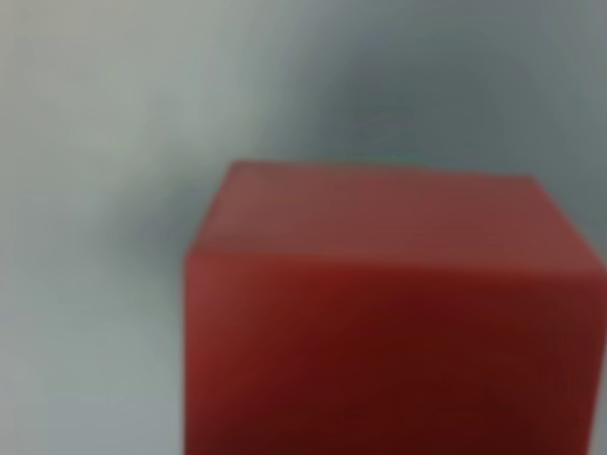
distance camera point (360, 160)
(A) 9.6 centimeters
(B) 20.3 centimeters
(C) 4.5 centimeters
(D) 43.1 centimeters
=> B
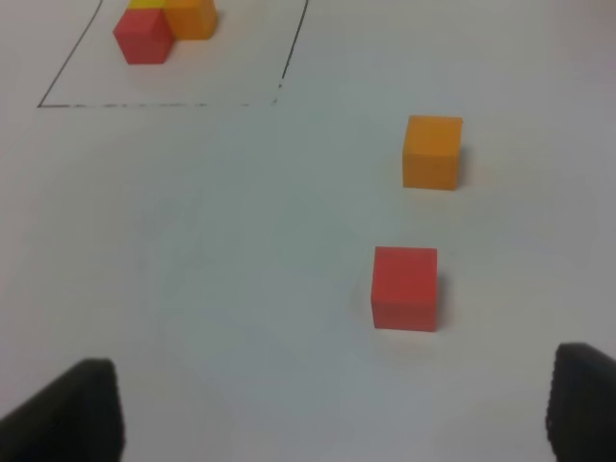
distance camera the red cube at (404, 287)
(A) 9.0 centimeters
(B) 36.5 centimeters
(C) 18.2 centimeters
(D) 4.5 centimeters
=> B
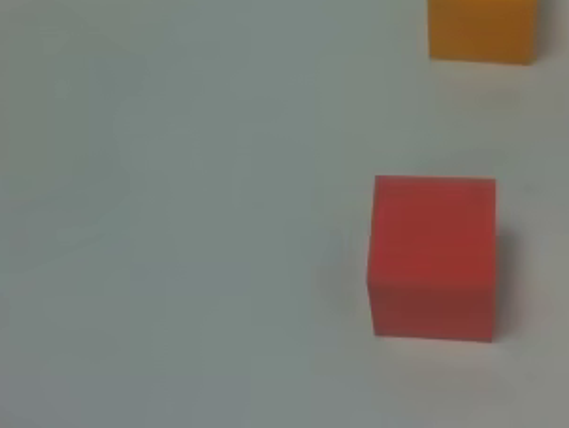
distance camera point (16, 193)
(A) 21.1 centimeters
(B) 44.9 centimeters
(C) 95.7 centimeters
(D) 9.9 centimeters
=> B
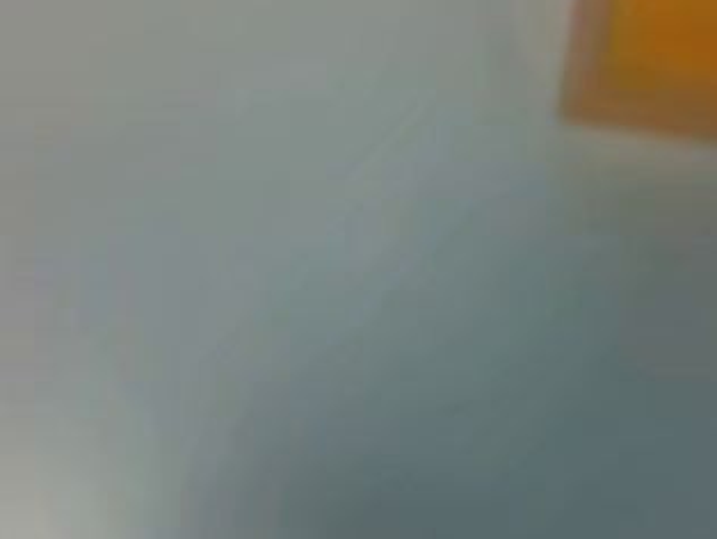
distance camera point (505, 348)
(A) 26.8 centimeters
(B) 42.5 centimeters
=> A
